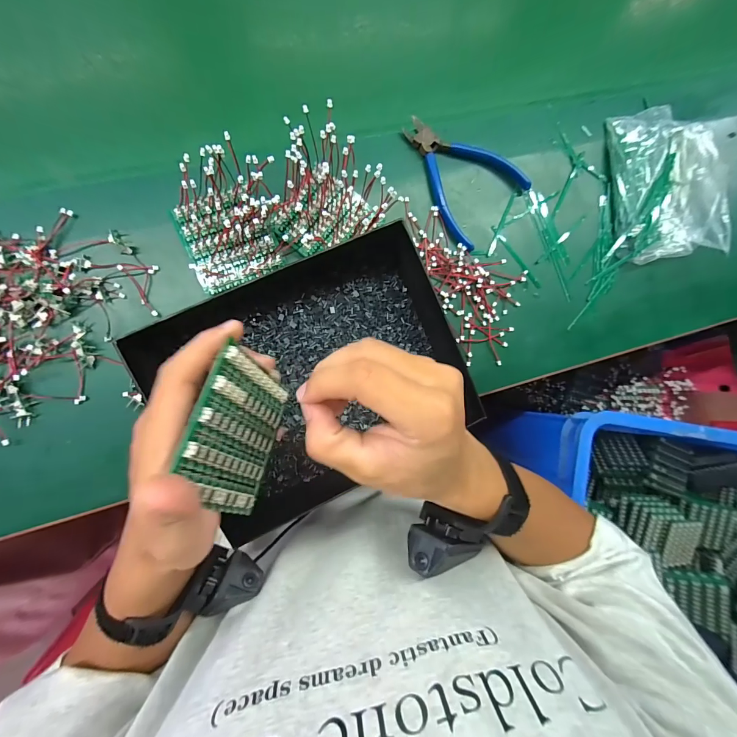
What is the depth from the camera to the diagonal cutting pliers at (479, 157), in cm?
37.9
